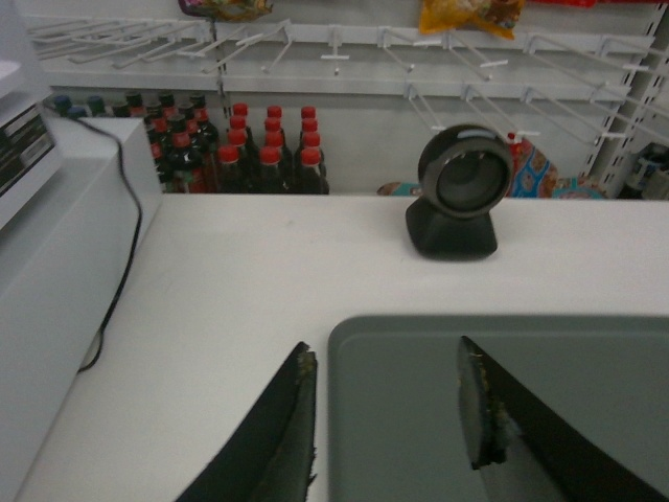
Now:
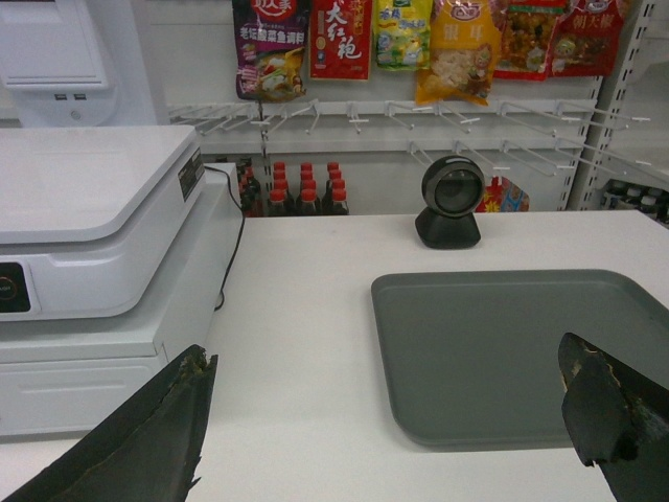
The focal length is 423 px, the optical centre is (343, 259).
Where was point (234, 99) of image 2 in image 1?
[177, 15]
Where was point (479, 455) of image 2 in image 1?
out of view
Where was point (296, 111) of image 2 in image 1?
[260, 35]
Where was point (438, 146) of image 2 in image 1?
[443, 92]
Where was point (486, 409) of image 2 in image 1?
out of view
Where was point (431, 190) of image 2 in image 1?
[432, 176]
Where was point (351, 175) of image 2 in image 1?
[332, 122]
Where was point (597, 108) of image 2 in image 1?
[653, 48]
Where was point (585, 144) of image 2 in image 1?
[628, 97]
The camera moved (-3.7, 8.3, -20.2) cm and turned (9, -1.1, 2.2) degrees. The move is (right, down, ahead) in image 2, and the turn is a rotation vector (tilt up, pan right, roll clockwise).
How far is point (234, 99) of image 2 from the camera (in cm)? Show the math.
Match in image 1: (177, 15)
Lens distortion: small
With the camera's turn undone = (177, 15) rotated by (-9, 1.1, -2.2) degrees = (190, 104)
Disparity in x = 190 - 234 = -44 px
Pixels from centre = 190 - 343 = -153 px
Depth = (focal length × move right - pixels from centre × move ahead) / disparity = (423 × (-3.7) - (-153) × (-20.2)) / (-44) = (-1565.1 - 3090.6) / (-44) = -4655.7 / (-44) = 105.8 cm
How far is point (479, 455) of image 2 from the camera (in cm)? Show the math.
Match in image 1: out of view, so can't triangulate
Depth by eye ≈ 34.6 cm
